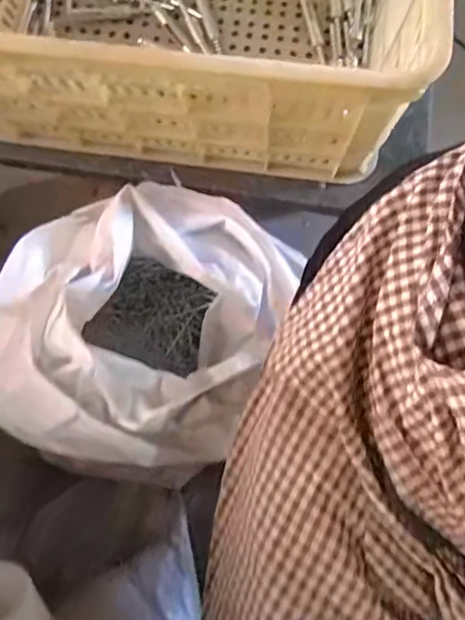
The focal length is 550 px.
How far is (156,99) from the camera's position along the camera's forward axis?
499mm

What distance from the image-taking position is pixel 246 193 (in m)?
0.697

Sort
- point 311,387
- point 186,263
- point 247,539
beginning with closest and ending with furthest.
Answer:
point 311,387 < point 247,539 < point 186,263

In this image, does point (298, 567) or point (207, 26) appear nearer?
point (298, 567)

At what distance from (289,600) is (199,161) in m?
0.454

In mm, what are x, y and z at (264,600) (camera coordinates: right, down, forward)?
(22, 174, 419)

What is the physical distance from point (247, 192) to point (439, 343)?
447 millimetres

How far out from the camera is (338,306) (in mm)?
377

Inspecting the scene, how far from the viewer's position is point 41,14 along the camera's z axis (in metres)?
0.689

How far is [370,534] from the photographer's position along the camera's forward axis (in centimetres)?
40.9

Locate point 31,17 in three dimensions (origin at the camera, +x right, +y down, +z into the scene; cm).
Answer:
(-27.9, -40.3, 67.8)

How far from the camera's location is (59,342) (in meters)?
0.557

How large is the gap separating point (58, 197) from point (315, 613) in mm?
755

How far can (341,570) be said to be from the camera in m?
0.401

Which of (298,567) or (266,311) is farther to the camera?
(266,311)

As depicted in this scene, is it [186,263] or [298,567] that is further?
[186,263]

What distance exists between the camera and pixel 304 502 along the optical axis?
0.405 metres

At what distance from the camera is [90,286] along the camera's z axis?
60.8 centimetres

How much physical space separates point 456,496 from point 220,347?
0.412m

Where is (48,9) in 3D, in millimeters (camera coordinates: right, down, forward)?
(-259, -419, 683)

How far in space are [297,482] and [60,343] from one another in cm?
26.8

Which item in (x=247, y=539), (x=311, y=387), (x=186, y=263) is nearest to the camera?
(x=311, y=387)

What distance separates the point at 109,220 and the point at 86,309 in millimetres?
99
